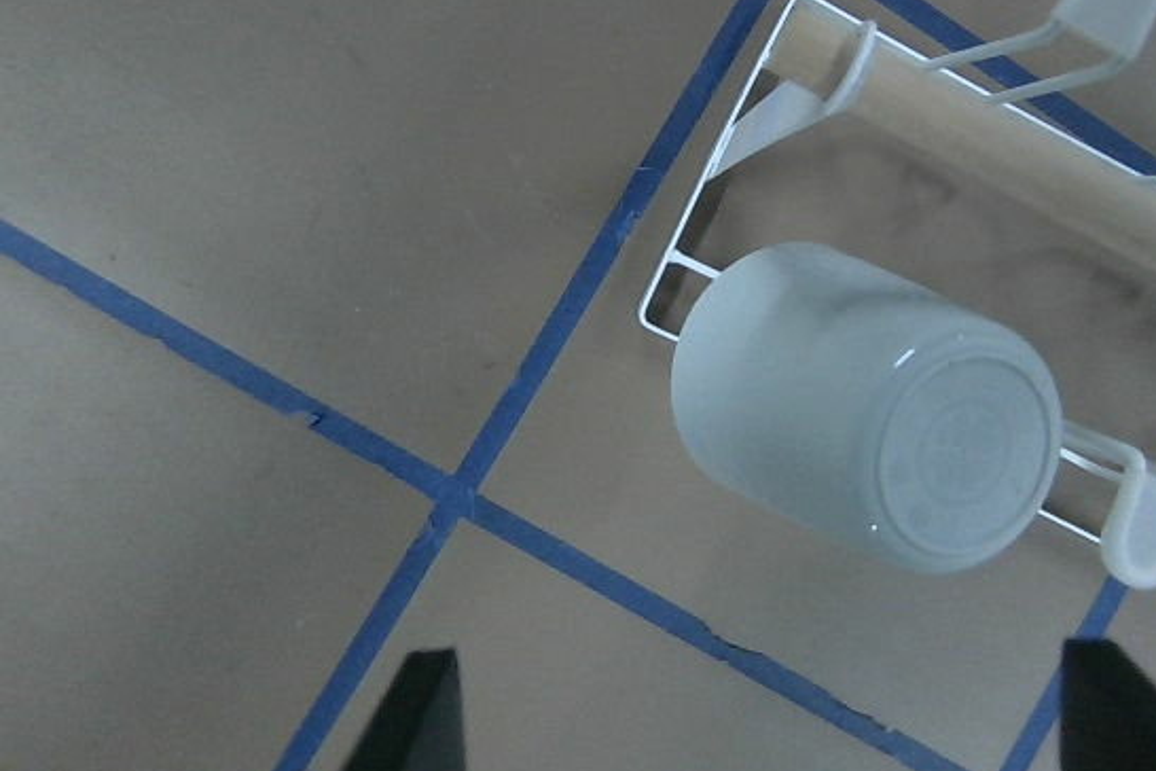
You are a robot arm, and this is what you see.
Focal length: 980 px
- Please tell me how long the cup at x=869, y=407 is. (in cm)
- 10.2 centimetres
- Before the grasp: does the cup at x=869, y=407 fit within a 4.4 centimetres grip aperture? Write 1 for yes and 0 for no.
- 0
